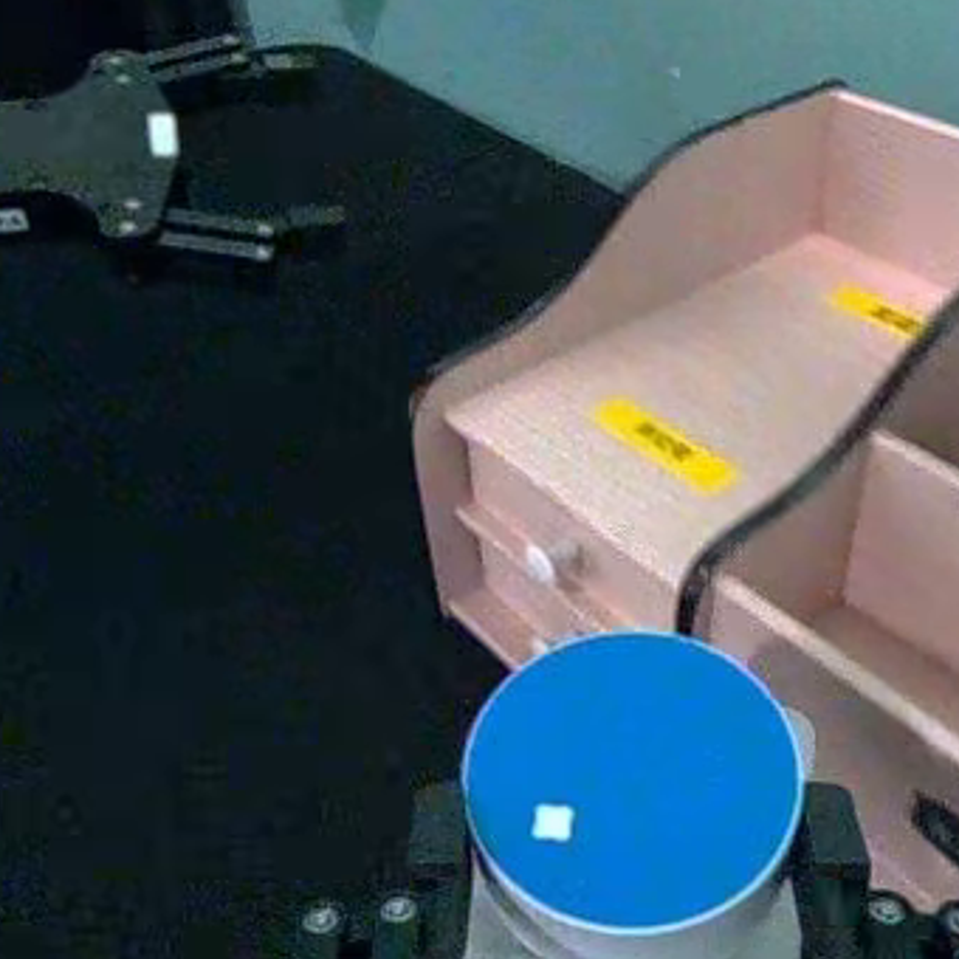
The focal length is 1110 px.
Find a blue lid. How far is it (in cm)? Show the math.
Position in the image: (630, 762)
Edge pixels: (463, 781), (799, 781)
Size in the image = 799 − 463 = 336 px
Physical size ≈ 4.4 cm
Depth = focal length × physical size ÷ size in the image = 1110 × 4.4 ÷ 336 = 14.5 cm
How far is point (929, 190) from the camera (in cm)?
37.1
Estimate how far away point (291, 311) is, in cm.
55.0
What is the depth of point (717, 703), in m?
0.151
